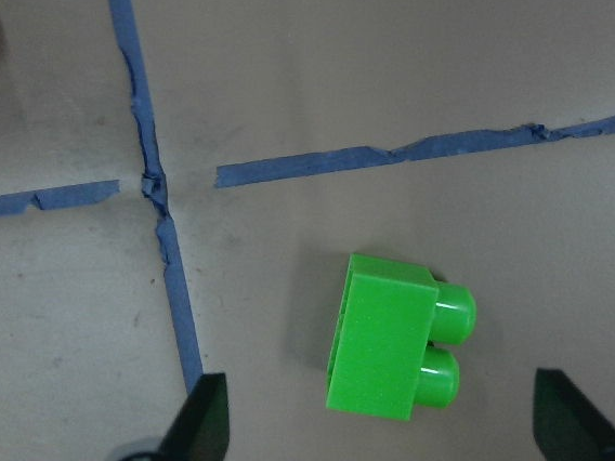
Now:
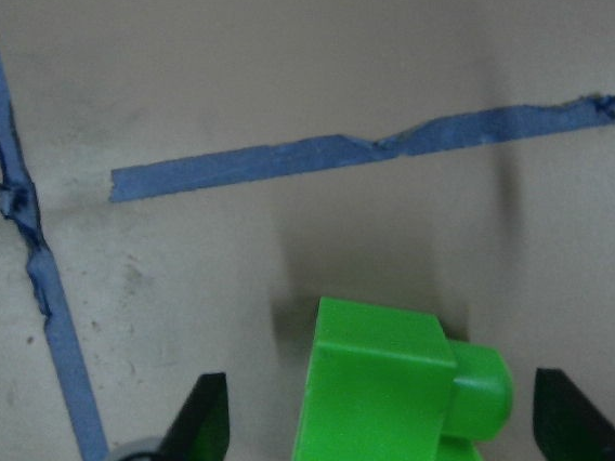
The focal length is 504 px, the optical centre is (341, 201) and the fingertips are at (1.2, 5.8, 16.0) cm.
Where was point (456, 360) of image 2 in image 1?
[438, 288]
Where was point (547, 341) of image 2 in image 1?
[501, 286]
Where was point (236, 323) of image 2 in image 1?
[294, 270]
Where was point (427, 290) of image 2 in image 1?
[420, 250]
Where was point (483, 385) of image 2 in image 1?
[456, 307]
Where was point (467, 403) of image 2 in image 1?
[445, 317]
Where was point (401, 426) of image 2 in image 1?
[403, 329]
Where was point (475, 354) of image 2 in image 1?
[452, 288]
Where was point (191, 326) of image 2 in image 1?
[263, 272]
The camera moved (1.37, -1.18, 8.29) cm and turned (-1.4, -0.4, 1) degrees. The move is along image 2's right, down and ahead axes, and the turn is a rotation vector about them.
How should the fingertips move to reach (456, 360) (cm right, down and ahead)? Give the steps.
Same point in image 1: (438, 288)
Lens distortion: small
Without the rotation = (438, 288) rotated by (1.4, 0.4, -1) degrees = (443, 274)
Parallax in y = 274 - 360 = -86 px
Pixels from centre = 274 - 201 = 73 px
Depth = (focal length * move down - pixels from centre * move ahead) / parallax = (504 * (-1.18) - 73 * 8.29) / (-86) = (-594.72 - 605.17) / (-86) = -1199.89 / (-86) = 14.0 cm
Right of the camera = (x - centre x) * depth / focal length = (456 - 341) * 14.0 / 504 = 3.2 cm
Down from the camera = (y - centre y) * depth / focal length = (360 - 201) * 14.0 / 504 = 4.4 cm
From the fingertips = (right, down, depth) - fingertips = (3.2, 4.4, 14.0) - (1.2, 5.8, 16.0) = (2.0, -1.4, -2.0) cm
Between the fingers? maybe
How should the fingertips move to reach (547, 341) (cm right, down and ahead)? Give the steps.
Same point in image 1: (501, 286)
Lens distortion: small
Without the rotation = (501, 286) rotated by (1.4, 0.4, -1) degrees = (506, 271)
Parallax in y = 271 - 341 = -70 px
Pixels from centre = 271 - 201 = 70 px
Depth = (focal length * move down - pixels from centre * move ahead) / parallax = (504 * (-1.18) - 70 * 8.29) / (-70) = (-594.72 - 580.3) / (-70) = -1175.02 / (-70) = 16.8 cm
Right of the camera = (x - centre x) * depth / focal length = (547 - 341) * 16.8 / 504 = 6.9 cm
Down from the camera = (y - centre y) * depth / focal length = (341 - 201) * 16.8 / 504 = 4.7 cm
From the fingertips = (right, down, depth) - fingertips = (6.9, 4.7, 16.8) - (1.2, 5.8, 16.0) = (5.7, -1.1, 0.8) cm
Between the fingers? no
